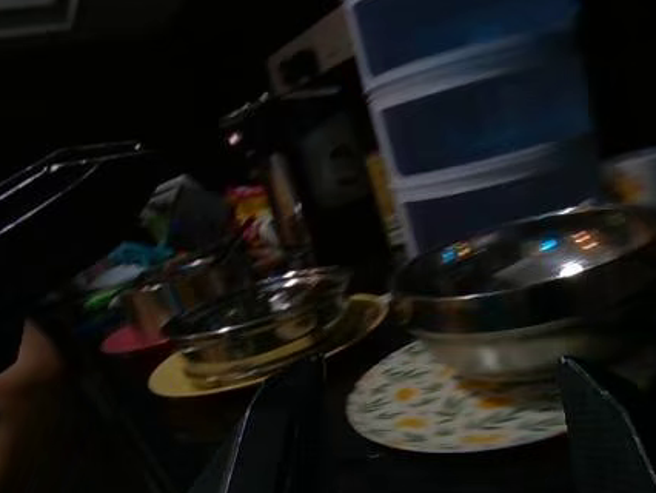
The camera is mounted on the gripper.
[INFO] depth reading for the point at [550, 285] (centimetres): 29.7
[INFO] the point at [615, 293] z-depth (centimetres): 30.0
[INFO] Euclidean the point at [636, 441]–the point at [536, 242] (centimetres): 35.9
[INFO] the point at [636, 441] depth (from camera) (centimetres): 7.6
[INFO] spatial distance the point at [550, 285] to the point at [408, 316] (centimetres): 9.5
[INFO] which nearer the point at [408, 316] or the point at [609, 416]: point at [609, 416]
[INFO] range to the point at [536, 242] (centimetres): 41.8
